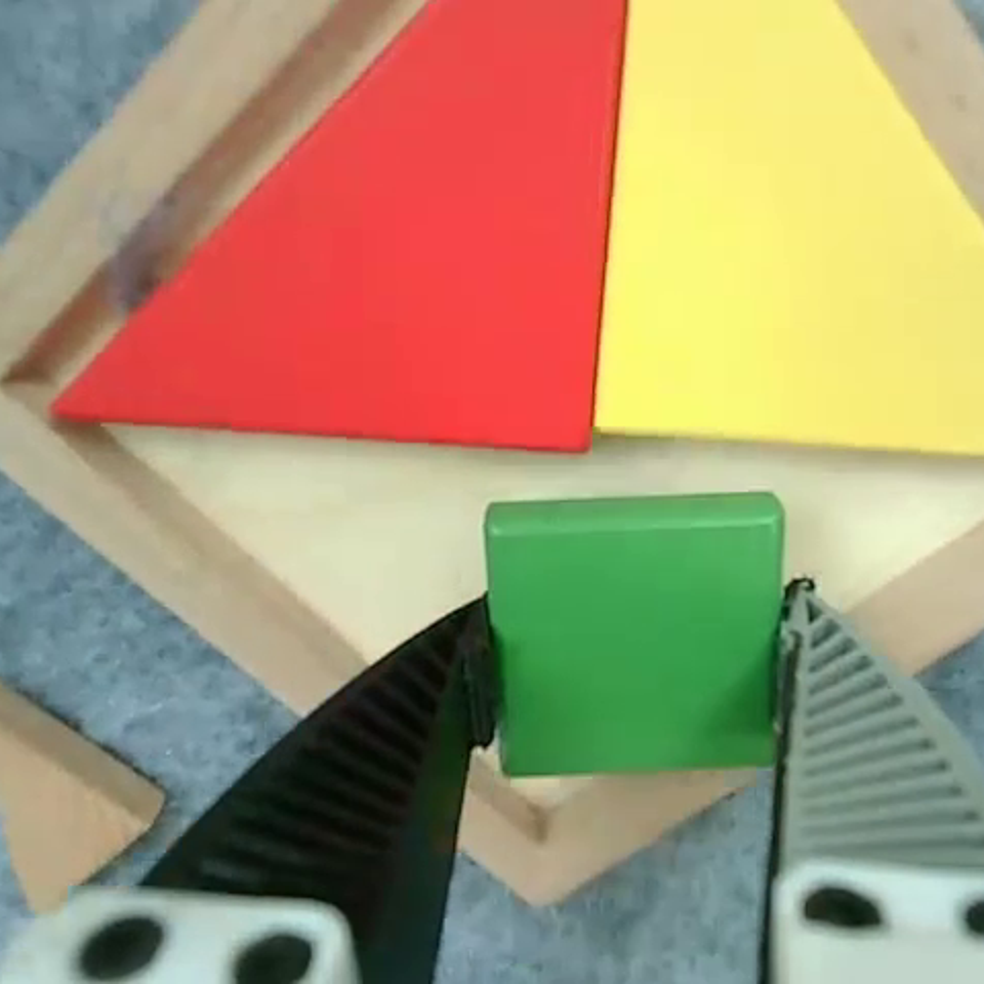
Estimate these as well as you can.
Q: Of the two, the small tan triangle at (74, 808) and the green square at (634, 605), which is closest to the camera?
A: The green square is the nearer one.
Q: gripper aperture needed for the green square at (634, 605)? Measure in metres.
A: It's about 0.037 m across.
